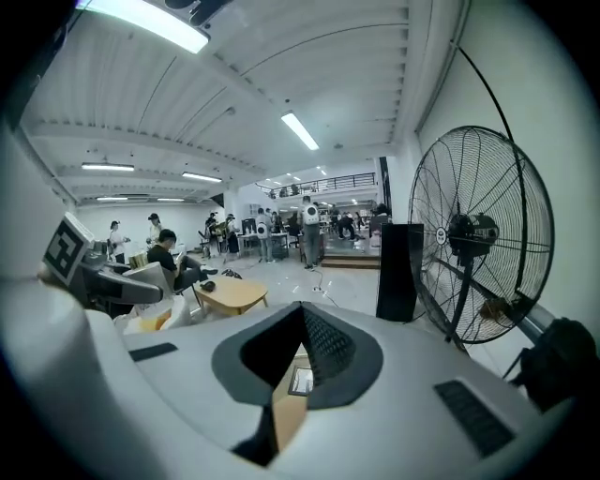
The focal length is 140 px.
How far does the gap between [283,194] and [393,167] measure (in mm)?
3886

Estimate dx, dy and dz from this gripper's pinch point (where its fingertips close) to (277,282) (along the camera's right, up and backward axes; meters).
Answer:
(-0.519, -0.954, -2.636)

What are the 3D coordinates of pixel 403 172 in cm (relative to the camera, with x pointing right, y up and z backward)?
(226.5, 135.1, -265.6)

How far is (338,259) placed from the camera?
3.66 metres

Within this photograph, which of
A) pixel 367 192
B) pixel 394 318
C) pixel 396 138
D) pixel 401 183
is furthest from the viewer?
pixel 367 192

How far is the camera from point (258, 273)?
3.34m

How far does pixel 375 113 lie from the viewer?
195.7 cm

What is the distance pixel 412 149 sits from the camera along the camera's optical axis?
77.82 inches

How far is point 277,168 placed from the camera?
14.561 ft

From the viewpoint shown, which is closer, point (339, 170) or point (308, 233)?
point (308, 233)

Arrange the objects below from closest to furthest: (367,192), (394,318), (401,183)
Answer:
(394,318), (401,183), (367,192)

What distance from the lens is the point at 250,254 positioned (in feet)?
17.35

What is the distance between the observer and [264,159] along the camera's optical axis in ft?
12.45

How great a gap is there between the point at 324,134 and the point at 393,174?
2.42 m

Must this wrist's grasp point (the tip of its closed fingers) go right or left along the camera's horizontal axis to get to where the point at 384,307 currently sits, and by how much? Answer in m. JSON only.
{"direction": "right", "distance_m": 0.917}

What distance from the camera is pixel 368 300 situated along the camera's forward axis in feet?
5.96

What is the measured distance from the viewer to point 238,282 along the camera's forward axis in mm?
1658

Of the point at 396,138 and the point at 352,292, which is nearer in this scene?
the point at 352,292

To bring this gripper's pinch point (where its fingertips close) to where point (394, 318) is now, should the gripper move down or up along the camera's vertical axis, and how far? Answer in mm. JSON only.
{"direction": "down", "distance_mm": 917}

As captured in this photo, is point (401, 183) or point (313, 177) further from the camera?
point (313, 177)

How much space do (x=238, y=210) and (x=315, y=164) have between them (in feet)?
11.24

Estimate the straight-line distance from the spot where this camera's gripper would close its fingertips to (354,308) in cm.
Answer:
197.7

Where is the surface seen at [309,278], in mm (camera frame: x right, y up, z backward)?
(141, -950, -2832)

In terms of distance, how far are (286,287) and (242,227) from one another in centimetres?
369.0

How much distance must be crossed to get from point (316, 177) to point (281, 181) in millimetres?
1365

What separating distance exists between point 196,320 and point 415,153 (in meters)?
4.41

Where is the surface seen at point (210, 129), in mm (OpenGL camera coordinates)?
(-1745, 1945, -2030)
